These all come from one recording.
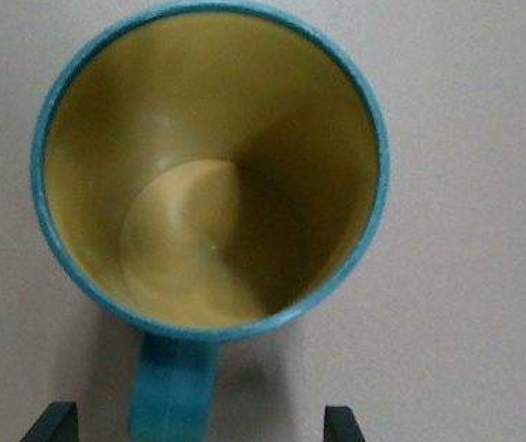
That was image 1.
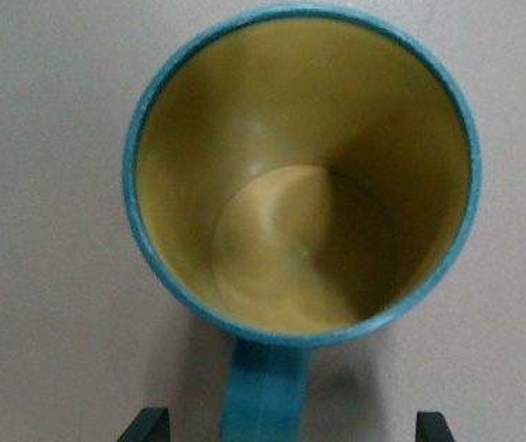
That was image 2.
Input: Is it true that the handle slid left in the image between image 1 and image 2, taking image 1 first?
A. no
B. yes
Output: A. no
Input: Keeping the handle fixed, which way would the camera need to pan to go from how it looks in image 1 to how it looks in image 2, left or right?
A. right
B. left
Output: B. left
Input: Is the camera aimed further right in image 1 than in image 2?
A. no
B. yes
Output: B. yes
